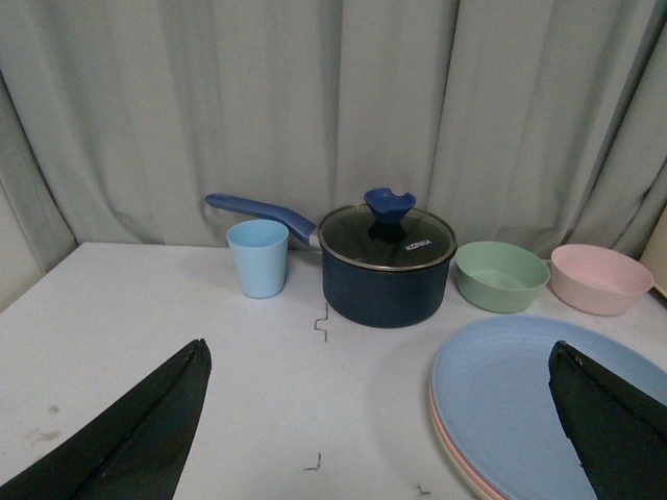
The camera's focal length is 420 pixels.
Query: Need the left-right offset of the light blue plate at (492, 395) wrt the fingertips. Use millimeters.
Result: right: 145
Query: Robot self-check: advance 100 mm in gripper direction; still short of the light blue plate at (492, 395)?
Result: yes
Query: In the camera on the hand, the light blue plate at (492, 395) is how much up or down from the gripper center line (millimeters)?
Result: down: 247
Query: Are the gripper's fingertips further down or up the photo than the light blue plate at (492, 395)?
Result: up
